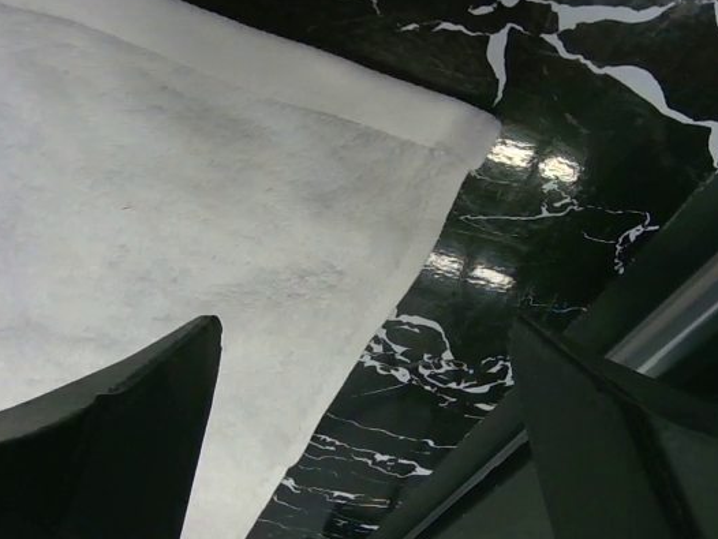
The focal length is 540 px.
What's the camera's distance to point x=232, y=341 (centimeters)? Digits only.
25.9
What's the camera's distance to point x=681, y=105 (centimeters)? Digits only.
15.4
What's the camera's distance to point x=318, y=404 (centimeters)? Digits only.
29.1
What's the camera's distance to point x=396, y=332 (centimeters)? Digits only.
24.2
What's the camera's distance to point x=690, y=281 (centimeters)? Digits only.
20.7
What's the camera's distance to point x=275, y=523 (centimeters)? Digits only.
42.3
